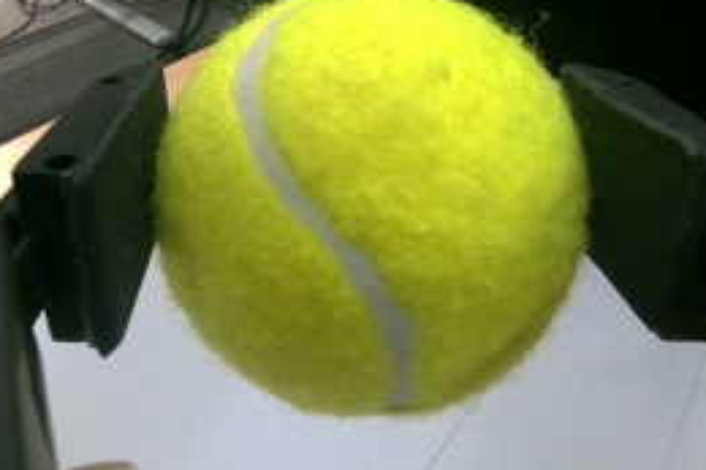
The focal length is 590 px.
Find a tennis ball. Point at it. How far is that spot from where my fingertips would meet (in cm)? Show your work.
Where the fingertips would meet: pixel (348, 129), depth ≈ 10.8 cm
Tennis ball: pixel (373, 172), depth ≈ 7.4 cm
Ahead = object depth − fingertip depth = 7.4 − 10.8 = -3.4 cm
Right of the fingertips ≈ 0.2 cm
Down from the fingertips ≈ 0.7 cm
Distance = √(ahead² + right² + down²) = √((-3.4)² + 0.2² + 0.7²) = 3.5 cm
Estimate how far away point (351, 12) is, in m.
0.083
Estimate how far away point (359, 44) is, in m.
0.079
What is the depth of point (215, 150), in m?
0.081
